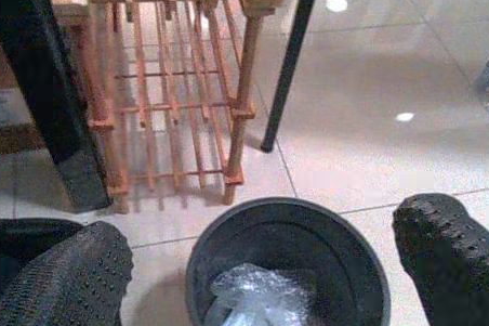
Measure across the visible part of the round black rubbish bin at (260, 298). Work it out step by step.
Physical size ≈ 24.8 cm
Edges: (187, 304), (387, 289)
Size in pixels = √((387 - 187)² + (304 - 289)²) = 201 px
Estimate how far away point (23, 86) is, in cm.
55.3
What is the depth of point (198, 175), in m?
0.816
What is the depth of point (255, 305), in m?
0.687
